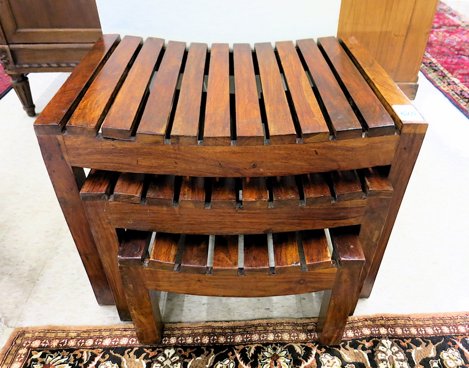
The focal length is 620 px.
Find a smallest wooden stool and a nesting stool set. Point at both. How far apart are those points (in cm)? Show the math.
Smallest wooden stool: pixel (242, 274), depth ≈ 90.5 cm
Nesting stool set: pixel (231, 170), depth ≈ 85.9 cm
Offset across the image ≈ 15.2 cm
Depth offset = 90.5 - 85.9 = 4.6 cm
Straight-line distance = √(offset across the image² + depth offset²) = √(15.2² + 4.6²) = 15.9 cm
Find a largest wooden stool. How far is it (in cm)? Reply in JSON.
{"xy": [221, 124], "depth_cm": 85.5}
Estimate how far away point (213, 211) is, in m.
0.880
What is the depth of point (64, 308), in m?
1.069
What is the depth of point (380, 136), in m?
0.854
